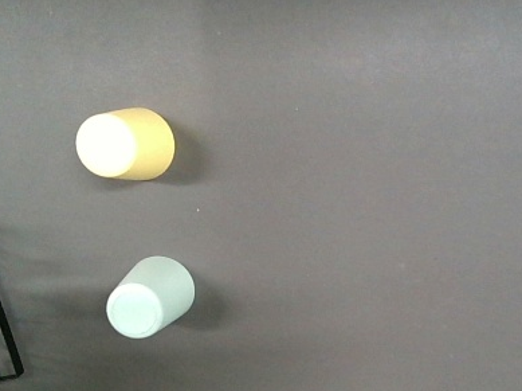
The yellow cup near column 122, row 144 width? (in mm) 67
